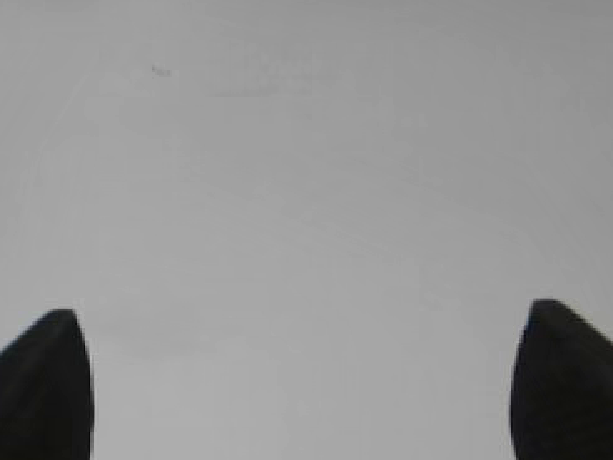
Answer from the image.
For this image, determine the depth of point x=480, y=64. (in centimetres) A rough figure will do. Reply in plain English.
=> The distance between the lens and point x=480, y=64 is 44 cm.
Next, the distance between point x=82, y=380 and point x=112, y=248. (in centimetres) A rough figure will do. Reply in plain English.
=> The Euclidean distance from point x=82, y=380 to point x=112, y=248 measures 26 cm.
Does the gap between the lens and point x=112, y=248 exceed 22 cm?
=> yes
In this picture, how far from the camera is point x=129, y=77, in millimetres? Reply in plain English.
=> Seen from the camera, point x=129, y=77 lies at a depth of 434 mm.
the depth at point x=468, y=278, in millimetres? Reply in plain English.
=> In camera coordinates, point x=468, y=278 has a depth of 360 mm.
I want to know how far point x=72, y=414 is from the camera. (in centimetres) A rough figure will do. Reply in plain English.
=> Along the camera's viewing axis, point x=72, y=414 is 11 cm out.
